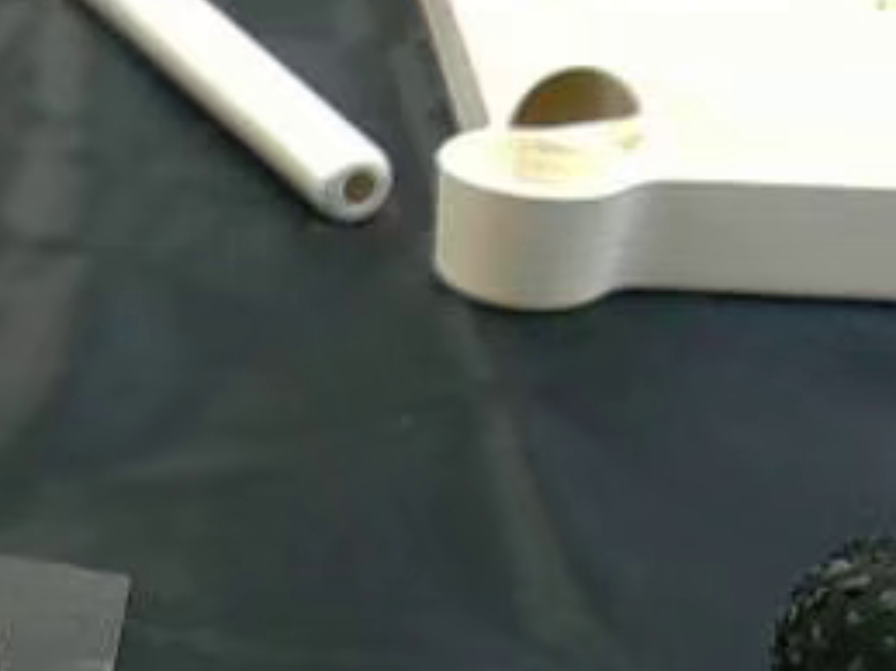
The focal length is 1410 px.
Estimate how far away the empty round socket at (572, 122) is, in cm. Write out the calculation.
Actual size ~ 3.9 cm
Endpoints: (510, 122), (641, 122)
Size in pixels = 641 - 510 = 131 px
Depth = focal length * actual size / size in pixels = 1410 * 3.9 / 131 = 42.0 cm
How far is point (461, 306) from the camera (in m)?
0.380
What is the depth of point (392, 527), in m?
0.284
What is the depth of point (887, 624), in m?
0.091
